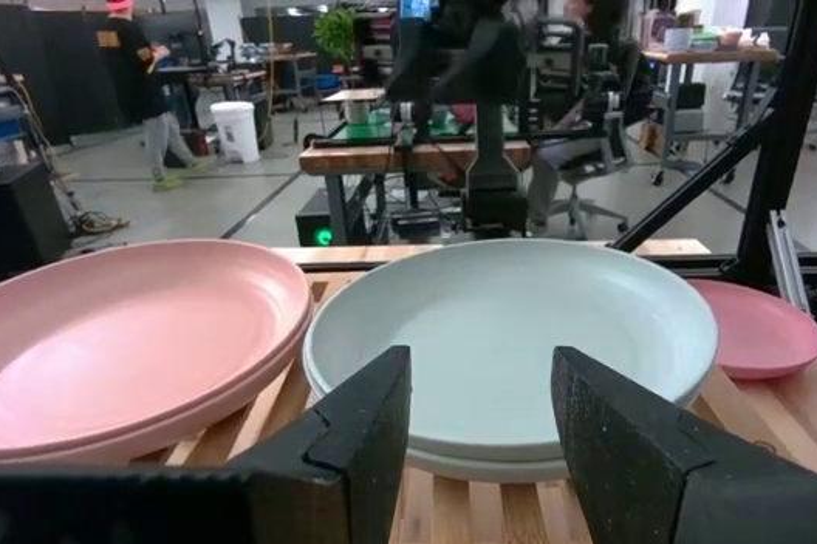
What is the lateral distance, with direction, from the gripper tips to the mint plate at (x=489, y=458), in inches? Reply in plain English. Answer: The side offset from the fingertips to the mint plate at (x=489, y=458) works out to 0.2 inches right.
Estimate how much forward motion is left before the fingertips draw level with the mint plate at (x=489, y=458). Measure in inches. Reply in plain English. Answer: Along the tool axis, the mint plate at (x=489, y=458) sits beyond the tool tip by 1.7 inches.
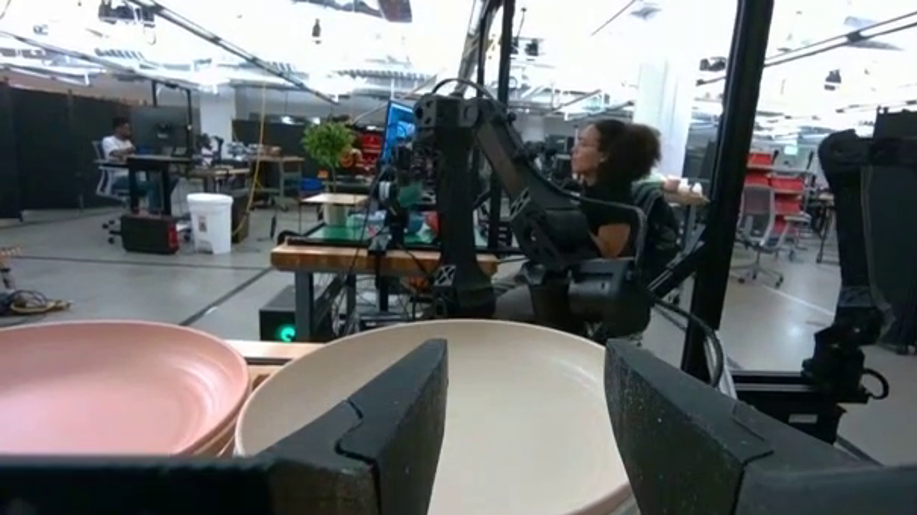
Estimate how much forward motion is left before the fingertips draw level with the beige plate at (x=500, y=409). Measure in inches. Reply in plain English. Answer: Along the tool axis, the beige plate at (x=500, y=409) sits beyond the tool tip by 6.0 inches.
